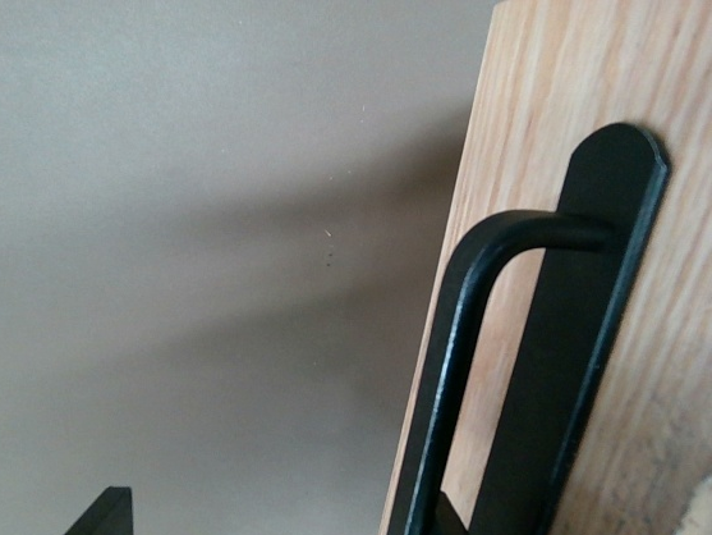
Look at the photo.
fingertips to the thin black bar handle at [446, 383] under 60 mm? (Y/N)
N.
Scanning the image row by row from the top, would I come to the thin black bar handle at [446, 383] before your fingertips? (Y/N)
Y.
